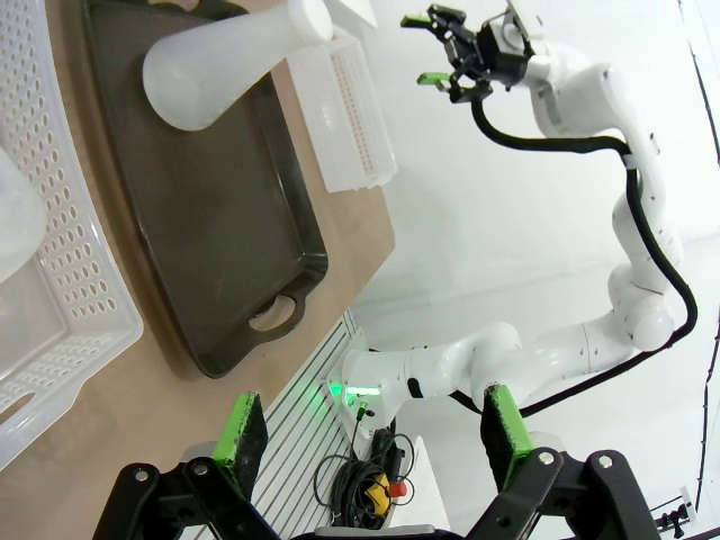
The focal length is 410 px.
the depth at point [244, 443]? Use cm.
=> About 10.7 cm.
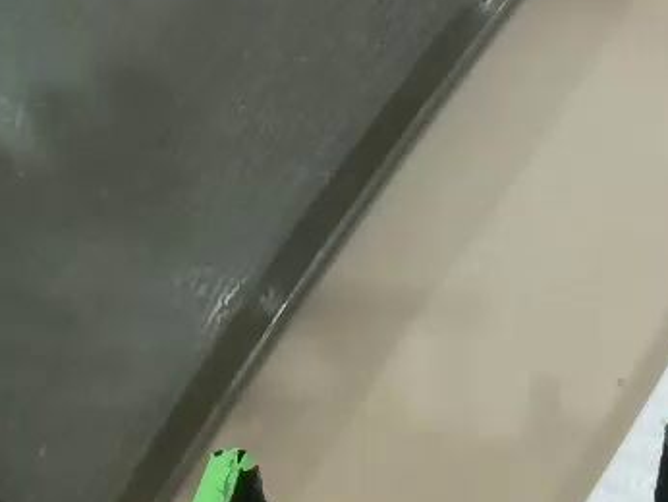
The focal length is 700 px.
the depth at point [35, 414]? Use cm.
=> About 24.4 cm.
